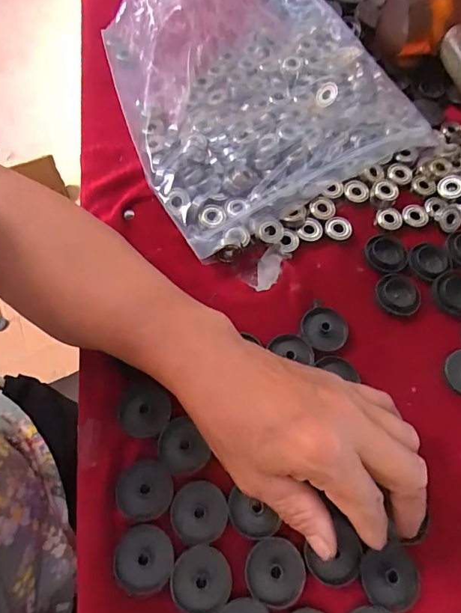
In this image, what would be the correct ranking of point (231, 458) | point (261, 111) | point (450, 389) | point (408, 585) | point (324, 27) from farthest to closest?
point (324, 27)
point (261, 111)
point (450, 389)
point (408, 585)
point (231, 458)

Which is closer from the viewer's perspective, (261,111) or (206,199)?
(206,199)

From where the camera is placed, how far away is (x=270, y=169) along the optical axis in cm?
34.3

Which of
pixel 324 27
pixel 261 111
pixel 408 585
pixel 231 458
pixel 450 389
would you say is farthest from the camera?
pixel 324 27

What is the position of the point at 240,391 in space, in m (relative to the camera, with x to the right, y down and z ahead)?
(0.005, 0.044, 0.229)

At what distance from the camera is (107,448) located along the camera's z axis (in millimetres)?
277

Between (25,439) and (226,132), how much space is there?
32.1 cm

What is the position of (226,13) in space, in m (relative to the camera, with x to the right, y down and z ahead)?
(-0.004, -0.279, 0.405)

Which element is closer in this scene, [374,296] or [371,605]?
[371,605]

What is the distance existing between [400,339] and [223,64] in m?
0.295

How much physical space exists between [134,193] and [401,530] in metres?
0.293

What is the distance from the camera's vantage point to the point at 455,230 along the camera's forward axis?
357mm

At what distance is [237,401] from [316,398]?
0.040 metres

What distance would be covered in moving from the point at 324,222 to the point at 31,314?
0.232m

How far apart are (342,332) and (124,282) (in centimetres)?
15.8

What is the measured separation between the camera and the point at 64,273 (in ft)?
0.885

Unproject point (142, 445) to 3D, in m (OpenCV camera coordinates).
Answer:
(-0.056, 0.088, 0.281)

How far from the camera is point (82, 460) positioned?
0.902 feet

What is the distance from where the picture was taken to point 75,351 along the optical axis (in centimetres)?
103.8

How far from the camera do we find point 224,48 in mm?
408

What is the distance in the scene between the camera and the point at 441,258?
0.347m

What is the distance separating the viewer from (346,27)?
421 mm

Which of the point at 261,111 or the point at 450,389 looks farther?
the point at 261,111
